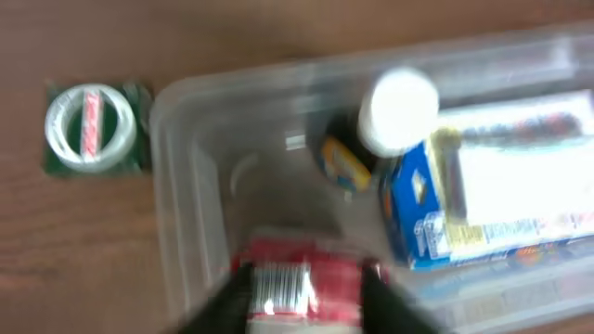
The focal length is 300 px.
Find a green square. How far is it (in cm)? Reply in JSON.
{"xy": [90, 125], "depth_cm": 20.2}
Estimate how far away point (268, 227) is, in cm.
22.4
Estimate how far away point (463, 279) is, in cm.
22.6
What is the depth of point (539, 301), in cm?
22.7
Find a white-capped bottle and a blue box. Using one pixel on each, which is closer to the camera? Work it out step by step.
White-capped bottle: at (399, 109), depth ≈ 12.5 cm
Blue box: at (434, 237), depth ≈ 19.9 cm
Compare the depths: 12.5 < 19.9
Answer: white-capped bottle
